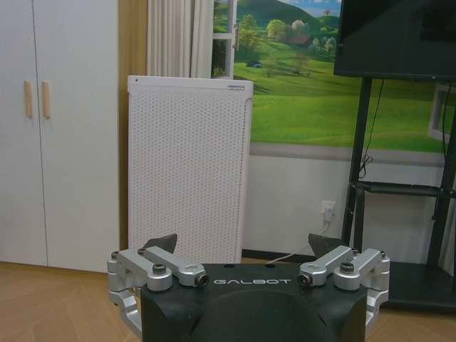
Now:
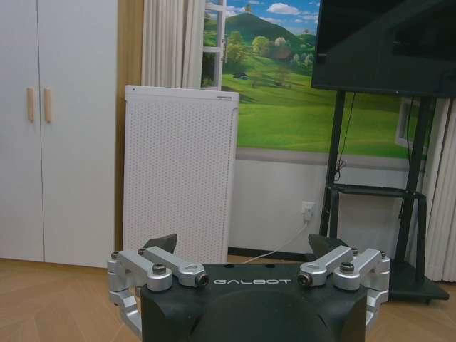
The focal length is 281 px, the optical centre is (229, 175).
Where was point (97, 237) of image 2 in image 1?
[102, 240]
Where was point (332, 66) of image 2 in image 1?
[358, 49]
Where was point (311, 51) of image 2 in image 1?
[333, 35]
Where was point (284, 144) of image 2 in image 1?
[303, 139]
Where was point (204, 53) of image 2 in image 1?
[215, 40]
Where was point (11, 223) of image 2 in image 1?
[12, 225]
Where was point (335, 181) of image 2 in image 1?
[360, 178]
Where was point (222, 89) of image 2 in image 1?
[234, 78]
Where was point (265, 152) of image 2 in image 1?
[282, 148]
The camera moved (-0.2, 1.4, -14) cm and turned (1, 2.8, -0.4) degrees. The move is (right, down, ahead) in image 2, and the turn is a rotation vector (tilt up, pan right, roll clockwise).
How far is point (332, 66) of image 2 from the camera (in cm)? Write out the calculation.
Same point in image 1: (358, 49)
Lens distortion: small
With the camera's turn undone = (358, 49) rotated by (-1, -2.8, 0.4) degrees = (342, 58)
Parallax in x = 342 - 332 = 10 px
Pixels from centre = 342 - 229 = 113 px
Depth = (focal length × move right - pixels from centre × move ahead) / parallax = (281 × (-0.2) - 113 × (-14)) / 10 = (-56.2 - (-1582)) / 10 = 1525.8 / 10 = 152.6 cm
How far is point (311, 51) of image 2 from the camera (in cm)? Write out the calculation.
Same point in image 1: (333, 35)
Lens distortion: small
With the camera's turn undone = (333, 35) rotated by (-1, -2.8, 0.4) degrees = (318, 44)
Parallax in x = 318 - 311 = 7 px, too small to triangulate
Depth ≈ 178.1 cm
